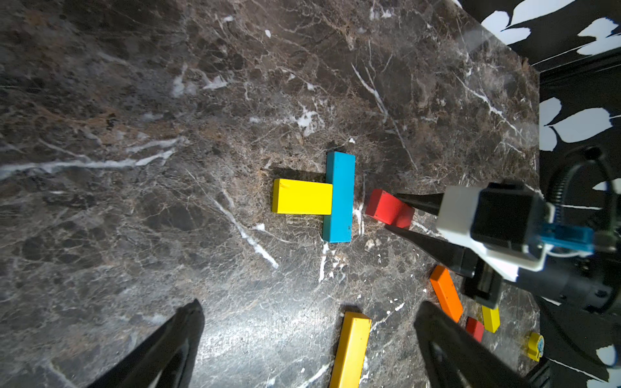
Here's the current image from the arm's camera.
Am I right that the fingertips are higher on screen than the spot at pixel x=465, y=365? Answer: yes
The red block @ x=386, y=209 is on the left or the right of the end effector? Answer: right
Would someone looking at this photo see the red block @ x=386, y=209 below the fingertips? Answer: no
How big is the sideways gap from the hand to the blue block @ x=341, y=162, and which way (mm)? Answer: right by 39
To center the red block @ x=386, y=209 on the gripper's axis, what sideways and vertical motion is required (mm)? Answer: right by 90 / down by 39
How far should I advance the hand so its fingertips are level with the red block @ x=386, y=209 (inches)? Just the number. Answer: 5.6
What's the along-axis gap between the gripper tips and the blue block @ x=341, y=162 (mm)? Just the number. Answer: 157
